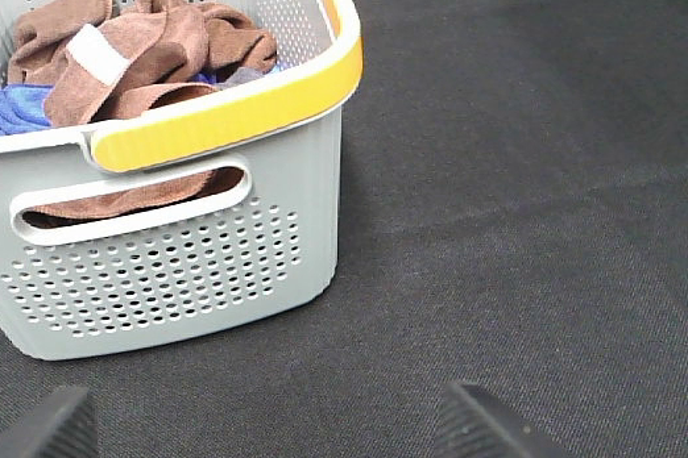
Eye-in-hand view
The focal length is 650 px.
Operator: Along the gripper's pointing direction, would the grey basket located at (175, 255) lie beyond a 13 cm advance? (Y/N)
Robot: Y
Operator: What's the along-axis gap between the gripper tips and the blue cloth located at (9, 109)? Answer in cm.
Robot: 40 cm
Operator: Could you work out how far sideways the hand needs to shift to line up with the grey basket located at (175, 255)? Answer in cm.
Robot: left: 5 cm
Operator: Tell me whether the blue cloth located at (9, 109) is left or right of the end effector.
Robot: left
